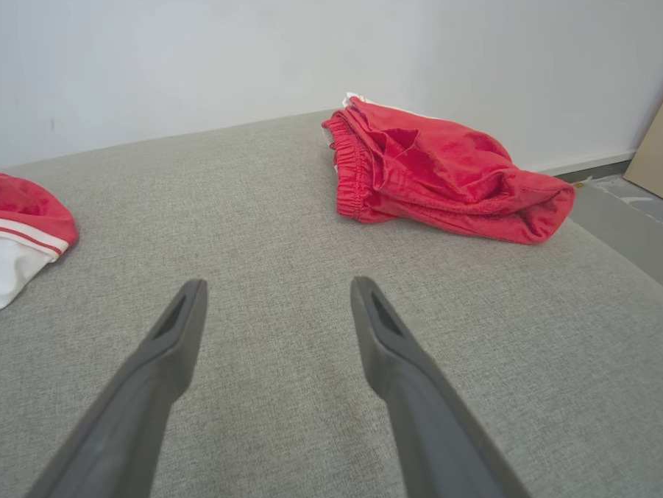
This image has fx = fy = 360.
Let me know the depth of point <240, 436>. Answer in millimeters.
147 millimeters
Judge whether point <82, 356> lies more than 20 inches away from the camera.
nope
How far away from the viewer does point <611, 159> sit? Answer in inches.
38.2 inches
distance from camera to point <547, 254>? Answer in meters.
0.253 meters
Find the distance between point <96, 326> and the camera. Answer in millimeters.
181 millimeters
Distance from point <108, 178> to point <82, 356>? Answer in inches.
7.9 inches
